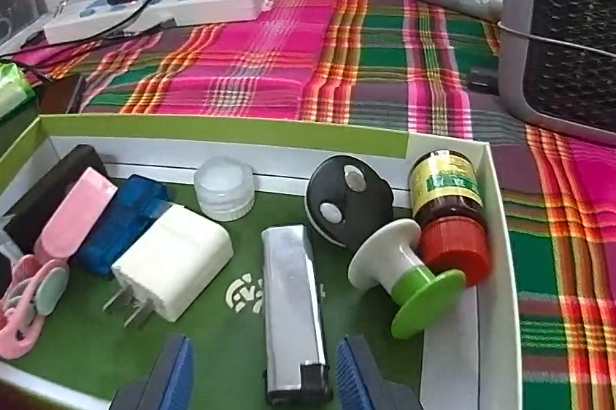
Input: Which vertical edge of the frame is the closest one to the green-and-white spool, left or right?
Output: right
Input: If the shallow green-floored box lid tows the silver lighter behind it, which way is the pair heading in the image, right or left?
Output: right
Input: Which of the shallow green-floored box lid or the green-and-white spool would come nearer the other if slid rightward in the camera's view?
Output: the green-and-white spool
